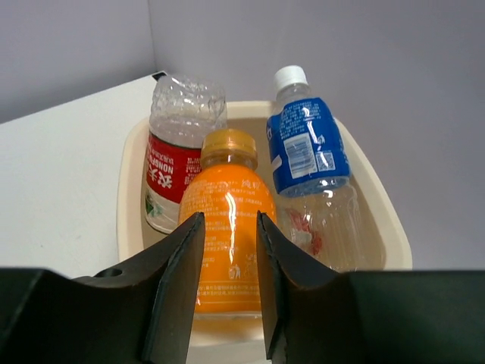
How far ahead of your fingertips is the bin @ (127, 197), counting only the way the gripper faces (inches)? 1.7 inches.
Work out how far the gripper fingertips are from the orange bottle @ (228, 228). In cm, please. 0.8 centimeters.
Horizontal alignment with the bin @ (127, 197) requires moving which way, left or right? Left.
